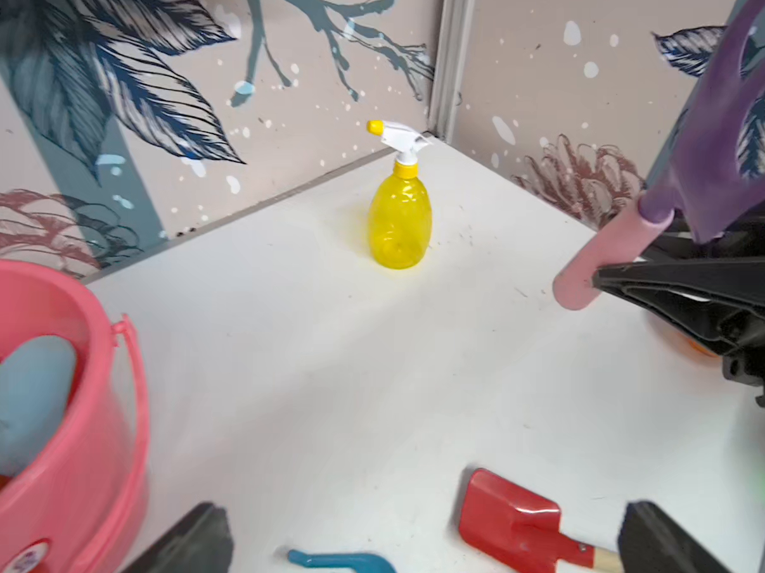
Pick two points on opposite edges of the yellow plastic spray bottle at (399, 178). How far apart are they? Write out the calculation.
Physical span ≈ 18.6 cm
Edge pixels: (399, 123), (399, 270)
Apparent span = 270 - 123 = 147 px
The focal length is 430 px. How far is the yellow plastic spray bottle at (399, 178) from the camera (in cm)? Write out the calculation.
Depth = focal length · physical span / apparent span = 430 · 18.6 / 147 = 54.4 cm
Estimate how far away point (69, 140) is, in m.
0.487
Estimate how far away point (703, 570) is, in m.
0.072
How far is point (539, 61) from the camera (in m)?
0.748
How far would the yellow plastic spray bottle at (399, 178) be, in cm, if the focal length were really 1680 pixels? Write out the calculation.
Depth = focal length · physical span / apparent span = 1680 · 18.6 / 147 = 212.6 cm
